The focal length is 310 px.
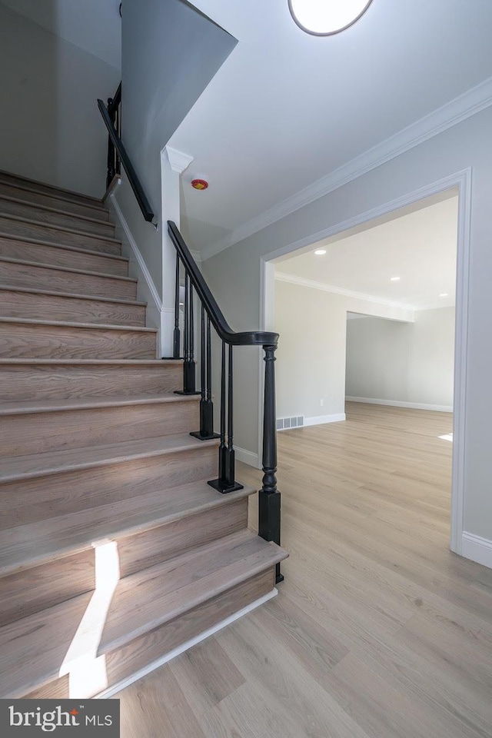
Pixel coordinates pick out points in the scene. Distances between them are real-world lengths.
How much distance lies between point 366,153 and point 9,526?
2.78 m

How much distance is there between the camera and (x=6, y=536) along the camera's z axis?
3.57 feet

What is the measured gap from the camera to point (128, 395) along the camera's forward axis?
69.2 inches

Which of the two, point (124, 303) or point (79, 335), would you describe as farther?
point (124, 303)

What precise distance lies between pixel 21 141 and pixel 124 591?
179 inches

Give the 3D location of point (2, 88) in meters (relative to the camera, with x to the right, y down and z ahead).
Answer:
(-2.60, -3.00, 3.31)

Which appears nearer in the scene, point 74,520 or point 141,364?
point 74,520

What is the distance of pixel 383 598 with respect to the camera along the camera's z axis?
1366 millimetres

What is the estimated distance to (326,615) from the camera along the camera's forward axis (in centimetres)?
126

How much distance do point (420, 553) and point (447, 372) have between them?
6.65 m

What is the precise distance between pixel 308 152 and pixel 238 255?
1384 millimetres

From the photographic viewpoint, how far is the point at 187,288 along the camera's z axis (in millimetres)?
1911

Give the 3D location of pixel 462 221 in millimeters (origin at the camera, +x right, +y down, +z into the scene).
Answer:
(1168, -794, 1670)

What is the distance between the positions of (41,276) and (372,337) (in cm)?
813

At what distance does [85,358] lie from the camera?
185cm

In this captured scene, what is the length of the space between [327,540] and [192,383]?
122 cm

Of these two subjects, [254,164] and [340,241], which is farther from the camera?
[340,241]

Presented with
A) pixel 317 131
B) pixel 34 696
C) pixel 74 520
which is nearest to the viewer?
pixel 34 696

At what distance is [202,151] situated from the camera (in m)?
2.11

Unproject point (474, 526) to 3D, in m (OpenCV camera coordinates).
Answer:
(1.21, 0.84, 1.64)

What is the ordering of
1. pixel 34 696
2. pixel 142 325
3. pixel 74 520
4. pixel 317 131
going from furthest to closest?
pixel 142 325, pixel 317 131, pixel 74 520, pixel 34 696

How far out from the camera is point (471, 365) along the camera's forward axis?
5.41 feet

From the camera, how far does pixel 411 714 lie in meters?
0.91
